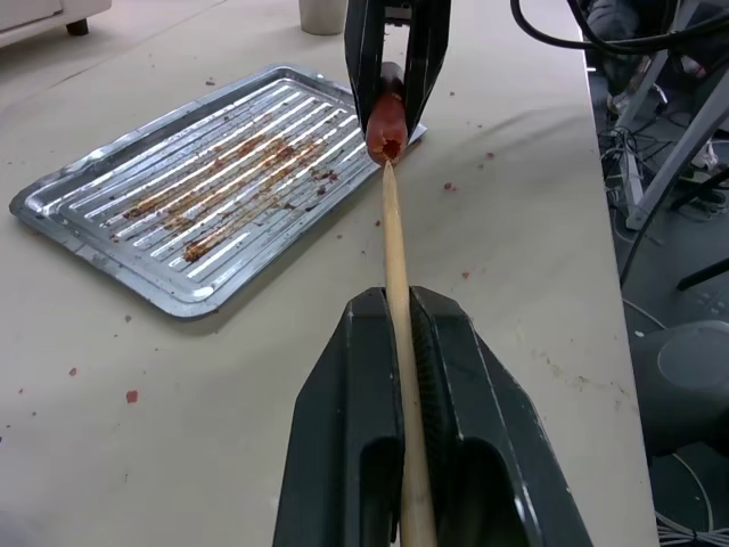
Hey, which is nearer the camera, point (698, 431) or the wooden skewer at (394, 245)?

wooden skewer at (394, 245)

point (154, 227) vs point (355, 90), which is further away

point (154, 227)

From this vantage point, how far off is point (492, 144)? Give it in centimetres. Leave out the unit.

33.8

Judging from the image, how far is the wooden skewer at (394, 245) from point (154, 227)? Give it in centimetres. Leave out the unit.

16.7

